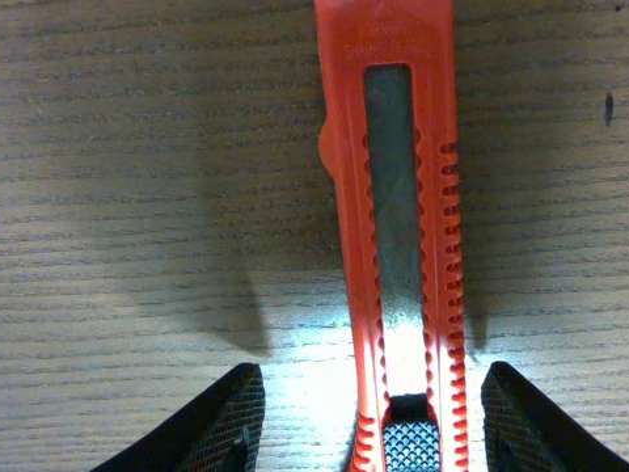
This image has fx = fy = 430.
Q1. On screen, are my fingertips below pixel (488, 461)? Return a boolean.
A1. False.

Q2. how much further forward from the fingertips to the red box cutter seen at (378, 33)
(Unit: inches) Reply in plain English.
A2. Along the gripper's pointing direction, the red box cutter seen at (378, 33) lies ahead of the fingertips by 0.4 inches.

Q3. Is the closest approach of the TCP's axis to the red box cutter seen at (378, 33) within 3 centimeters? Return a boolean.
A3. false

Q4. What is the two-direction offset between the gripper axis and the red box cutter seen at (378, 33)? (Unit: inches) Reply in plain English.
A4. The sideways and vertical offset from the gripper's axis to the red box cutter seen at (378, 33) is 0.1 inches right and 2.8 inches up.

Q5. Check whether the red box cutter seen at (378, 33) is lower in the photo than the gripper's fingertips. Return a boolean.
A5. False.

